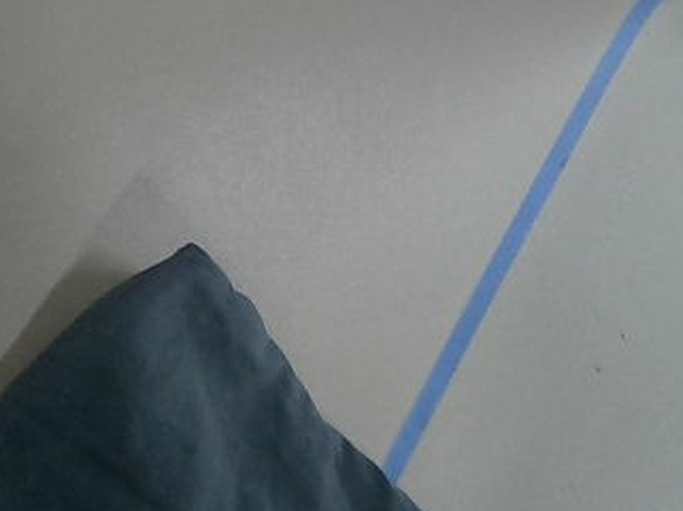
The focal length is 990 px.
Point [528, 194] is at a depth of 16.0 inches.
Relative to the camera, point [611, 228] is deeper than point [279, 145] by 4.2 inches.
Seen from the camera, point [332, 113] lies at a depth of 13.6 inches.
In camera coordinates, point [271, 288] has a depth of 13.0 inches.
